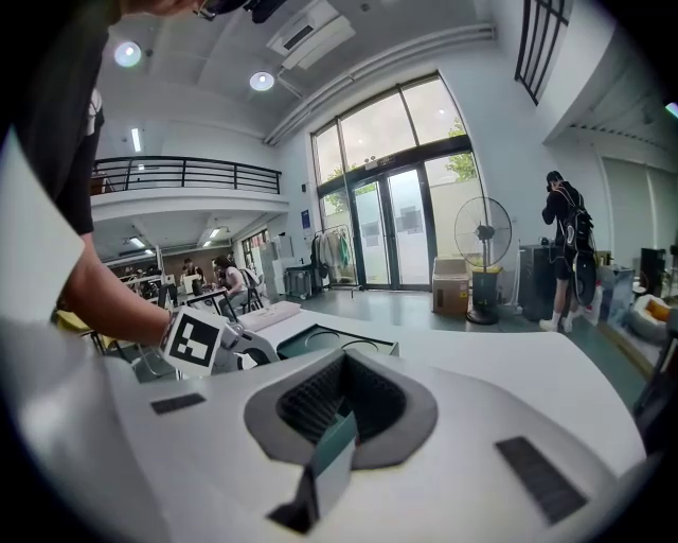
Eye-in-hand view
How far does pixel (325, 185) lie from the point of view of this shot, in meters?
3.838 m

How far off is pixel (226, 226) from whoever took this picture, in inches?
181.7 in

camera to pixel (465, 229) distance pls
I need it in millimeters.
1718 mm

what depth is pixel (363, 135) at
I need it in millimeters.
3058 mm

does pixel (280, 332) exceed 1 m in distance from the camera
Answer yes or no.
no

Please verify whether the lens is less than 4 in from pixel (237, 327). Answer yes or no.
no

